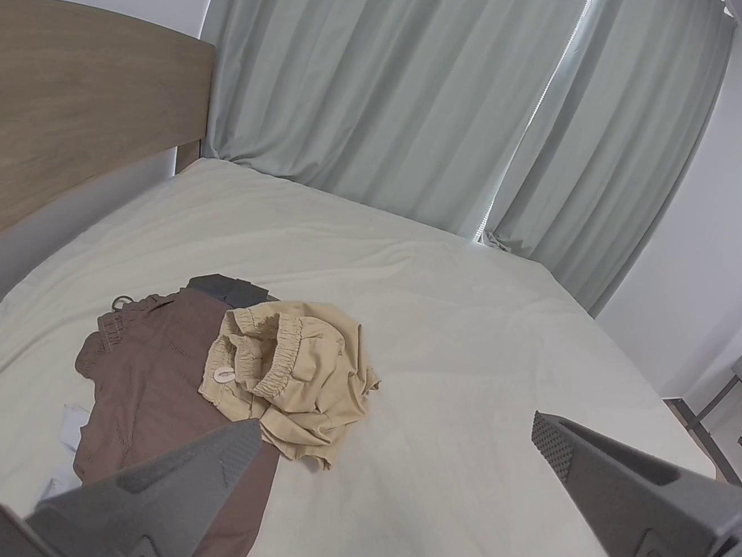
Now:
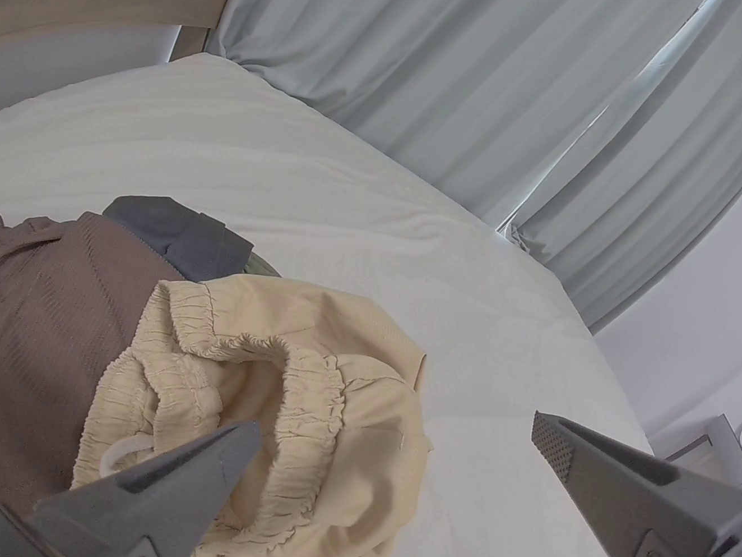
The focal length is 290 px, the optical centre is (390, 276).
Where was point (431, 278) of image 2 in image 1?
[397, 290]
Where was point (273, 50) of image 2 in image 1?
[253, 144]
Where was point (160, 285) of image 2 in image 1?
[227, 312]
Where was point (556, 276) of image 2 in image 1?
[543, 265]
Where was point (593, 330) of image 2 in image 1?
[595, 306]
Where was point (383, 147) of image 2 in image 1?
[358, 198]
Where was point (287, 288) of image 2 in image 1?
[285, 304]
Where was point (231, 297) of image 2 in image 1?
[260, 312]
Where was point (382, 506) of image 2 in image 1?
[319, 368]
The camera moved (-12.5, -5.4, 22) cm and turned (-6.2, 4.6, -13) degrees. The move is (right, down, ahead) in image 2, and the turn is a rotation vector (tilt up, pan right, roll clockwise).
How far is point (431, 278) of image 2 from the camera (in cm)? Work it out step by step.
Match in image 1: (397, 290)
Lens distortion: small
Without the rotation = (397, 290) rotated by (6.2, -4.6, 13) degrees = (374, 257)
Parallax in x = 374 − 431 = -57 px
Pixels from centre = 374 − 390 = -16 px
Depth = (focal length × move right − pixels from centre × move ahead) ÷ parallax = (290 × (-12.5) − (-16) × 22) ÷ (-57) = (-3625 − (-352)) ÷ (-57) = -3273 ÷ (-57) = 57.4 cm
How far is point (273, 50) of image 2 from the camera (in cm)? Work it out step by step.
Match in image 1: (253, 144)
Lens distortion: too large to triangulate
Estimated depth ≈ 77.8 cm
